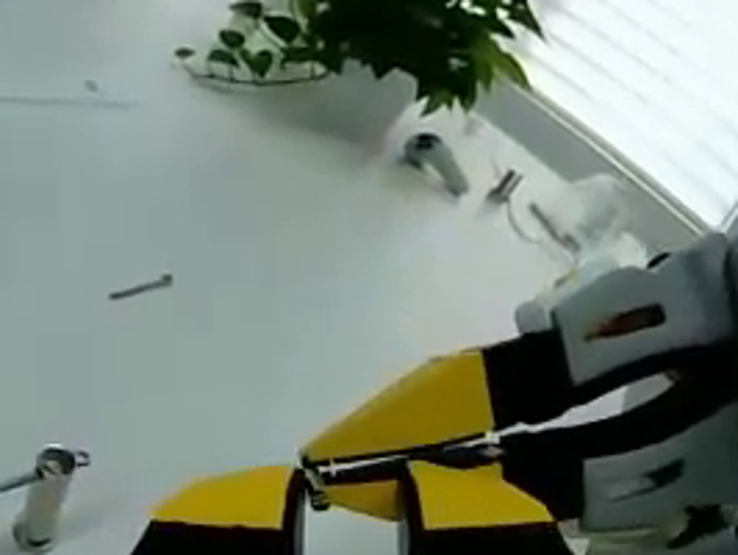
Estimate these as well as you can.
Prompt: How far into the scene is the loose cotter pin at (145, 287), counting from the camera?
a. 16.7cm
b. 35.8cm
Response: b

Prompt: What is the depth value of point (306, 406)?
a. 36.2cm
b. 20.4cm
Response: a

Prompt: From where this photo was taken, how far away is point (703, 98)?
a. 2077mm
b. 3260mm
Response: a

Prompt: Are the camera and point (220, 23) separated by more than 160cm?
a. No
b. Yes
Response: a

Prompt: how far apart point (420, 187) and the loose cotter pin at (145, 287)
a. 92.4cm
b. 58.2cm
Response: b

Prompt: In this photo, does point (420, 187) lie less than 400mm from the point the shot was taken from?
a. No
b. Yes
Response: a

